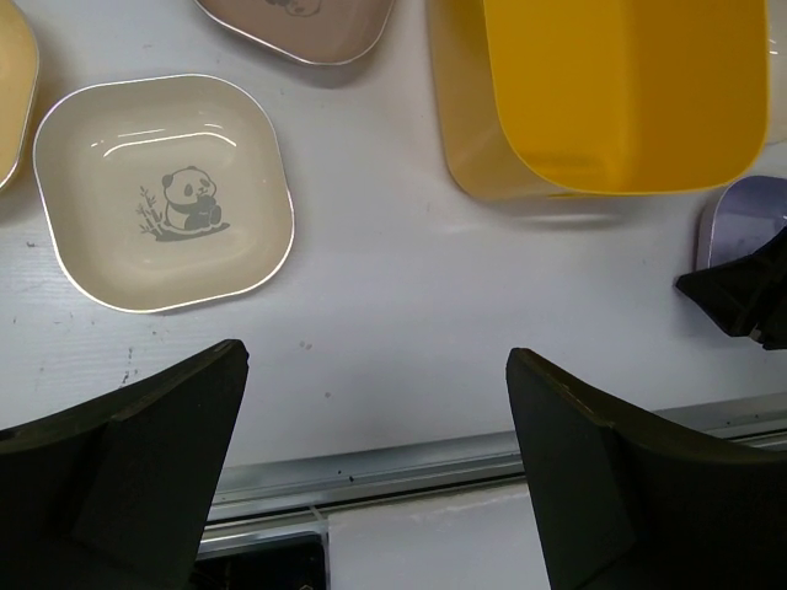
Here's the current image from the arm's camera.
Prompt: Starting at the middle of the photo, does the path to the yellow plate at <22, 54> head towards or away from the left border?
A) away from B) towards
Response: B

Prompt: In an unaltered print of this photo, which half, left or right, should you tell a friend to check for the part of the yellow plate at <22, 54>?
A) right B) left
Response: B

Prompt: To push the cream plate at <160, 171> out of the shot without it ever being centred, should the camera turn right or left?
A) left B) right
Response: B

